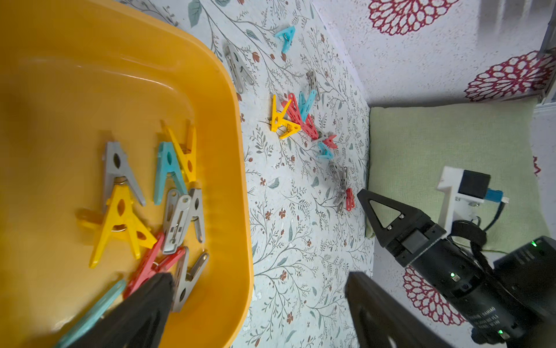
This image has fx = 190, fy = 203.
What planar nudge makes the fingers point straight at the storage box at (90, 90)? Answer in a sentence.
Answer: To aim the arm at the storage box at (90, 90), jog it 13.1 cm to the left and 7.4 cm up.
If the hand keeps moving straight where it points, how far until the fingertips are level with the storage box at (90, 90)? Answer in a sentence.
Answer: Projected onto the approach axis, the distance from the fingertips to the storage box at (90, 90) comes to 9.5 cm.
